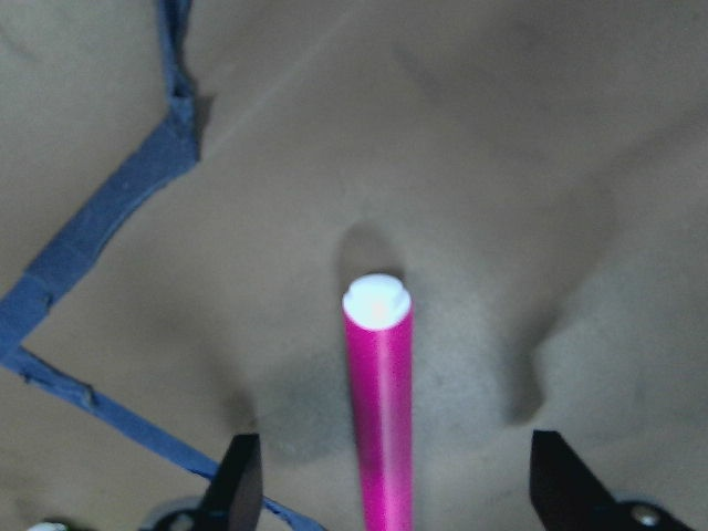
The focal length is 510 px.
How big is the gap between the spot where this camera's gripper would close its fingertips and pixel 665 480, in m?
0.089

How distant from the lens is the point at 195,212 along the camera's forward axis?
0.108 m

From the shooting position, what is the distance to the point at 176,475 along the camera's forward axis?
0.515 feet

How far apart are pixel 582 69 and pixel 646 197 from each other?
33 mm

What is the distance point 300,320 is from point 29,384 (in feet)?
0.248

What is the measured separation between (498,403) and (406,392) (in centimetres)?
3.2

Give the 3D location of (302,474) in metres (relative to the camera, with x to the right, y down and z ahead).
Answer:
(-0.018, 0.066, 0.158)

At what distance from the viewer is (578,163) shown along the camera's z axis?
0.341 ft

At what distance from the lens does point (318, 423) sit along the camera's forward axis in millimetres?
146

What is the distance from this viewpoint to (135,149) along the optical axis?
100mm

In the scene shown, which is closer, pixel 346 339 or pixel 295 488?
pixel 346 339

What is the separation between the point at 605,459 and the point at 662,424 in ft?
0.067

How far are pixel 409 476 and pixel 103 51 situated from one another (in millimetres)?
131

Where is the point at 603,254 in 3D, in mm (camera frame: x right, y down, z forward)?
(55, -2, 117)

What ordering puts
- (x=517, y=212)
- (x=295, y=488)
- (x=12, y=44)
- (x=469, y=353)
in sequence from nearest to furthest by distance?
(x=12, y=44) → (x=517, y=212) → (x=469, y=353) → (x=295, y=488)

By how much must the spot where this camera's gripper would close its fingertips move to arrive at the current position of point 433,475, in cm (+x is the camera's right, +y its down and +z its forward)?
(1.2, 0.7, 0.1)

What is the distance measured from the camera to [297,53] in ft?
0.299

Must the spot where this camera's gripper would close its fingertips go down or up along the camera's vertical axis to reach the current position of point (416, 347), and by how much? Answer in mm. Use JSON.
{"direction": "up", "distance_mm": 38}

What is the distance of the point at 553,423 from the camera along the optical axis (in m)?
0.148

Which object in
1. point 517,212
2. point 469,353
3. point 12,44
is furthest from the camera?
point 469,353

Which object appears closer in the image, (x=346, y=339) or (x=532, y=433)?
(x=346, y=339)

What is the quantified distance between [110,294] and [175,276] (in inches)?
0.67

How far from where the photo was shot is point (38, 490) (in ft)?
0.525

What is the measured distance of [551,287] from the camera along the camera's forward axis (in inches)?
4.77

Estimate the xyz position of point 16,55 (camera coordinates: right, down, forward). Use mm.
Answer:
(-61, -37, 90)

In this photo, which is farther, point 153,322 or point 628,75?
point 153,322

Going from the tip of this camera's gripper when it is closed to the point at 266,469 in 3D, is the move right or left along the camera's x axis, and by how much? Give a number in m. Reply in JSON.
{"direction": "left", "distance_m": 0.040}
